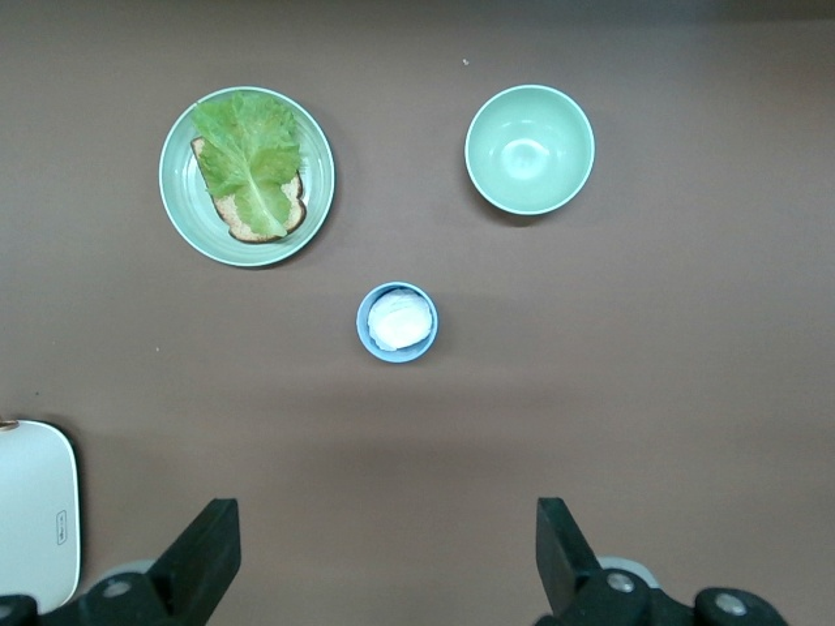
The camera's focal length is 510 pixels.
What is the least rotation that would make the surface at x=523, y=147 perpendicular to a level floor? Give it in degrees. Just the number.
75
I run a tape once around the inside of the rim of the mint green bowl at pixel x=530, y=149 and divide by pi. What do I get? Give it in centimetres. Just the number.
12.5
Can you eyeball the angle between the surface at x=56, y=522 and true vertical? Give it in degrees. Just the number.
5
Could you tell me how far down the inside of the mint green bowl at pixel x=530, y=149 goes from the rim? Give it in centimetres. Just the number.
4.2
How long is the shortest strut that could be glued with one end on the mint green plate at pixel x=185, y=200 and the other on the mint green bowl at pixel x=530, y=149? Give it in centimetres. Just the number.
14.6
